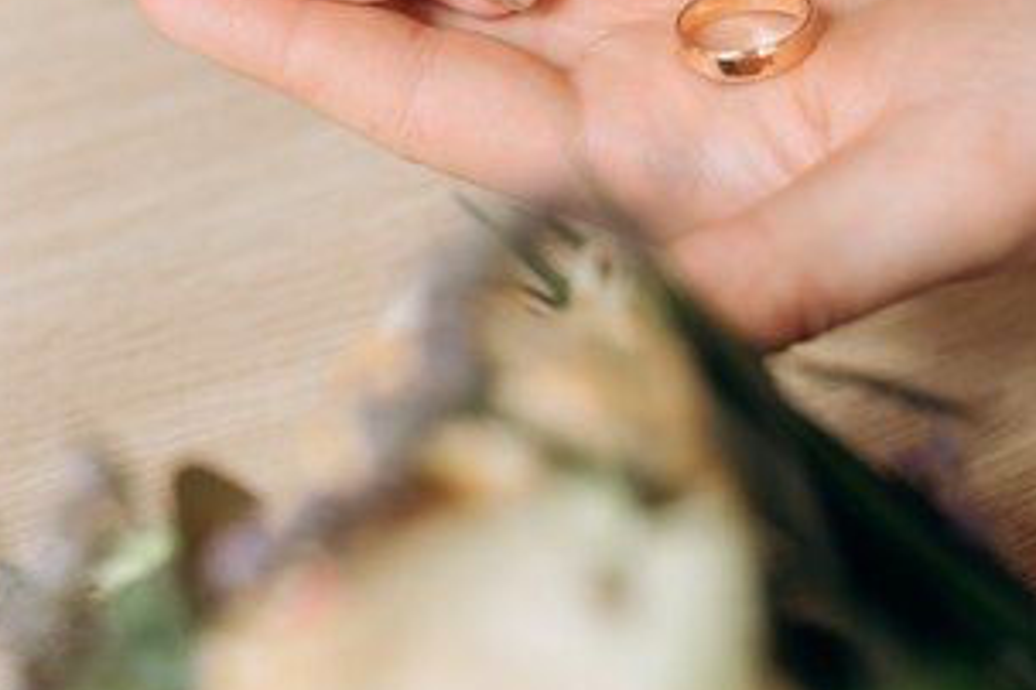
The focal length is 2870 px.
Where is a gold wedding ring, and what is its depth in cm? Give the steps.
Location: (747, 32)
Edges: (682, 42), (815, 22)
Size in the image = sqrt((815 - 682)^2 + (42 - 22)^2) = 134 px
Actual size ≈ 2.1 cm
Depth = focal length * actual size / size in the image = 2870 * 2.1 / 134 = 45.0 cm
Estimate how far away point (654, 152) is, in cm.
41.7
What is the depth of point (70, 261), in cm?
45.8
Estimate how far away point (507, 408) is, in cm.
26.9
